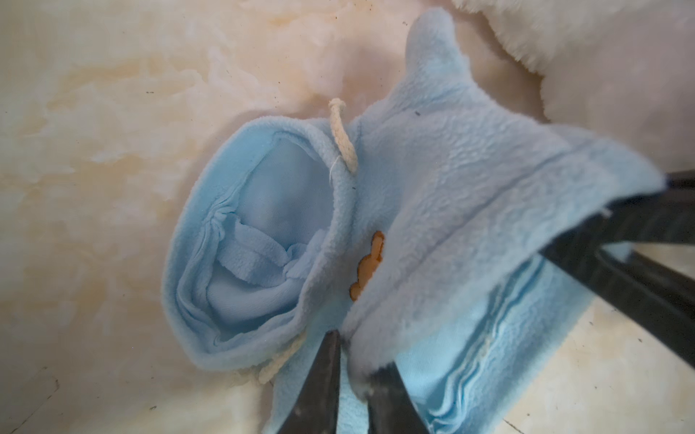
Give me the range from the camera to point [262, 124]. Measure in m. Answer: Point [262, 124] sits about 0.126 m away.
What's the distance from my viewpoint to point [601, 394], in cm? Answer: The camera is 16.6 cm from point [601, 394].
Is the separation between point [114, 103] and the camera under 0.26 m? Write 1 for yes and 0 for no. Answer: 1
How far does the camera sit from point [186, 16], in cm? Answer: The depth is 14.5 cm.
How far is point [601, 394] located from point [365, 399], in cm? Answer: Around 20.3 cm.
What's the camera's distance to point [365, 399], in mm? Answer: The camera is 70 mm from point [365, 399].
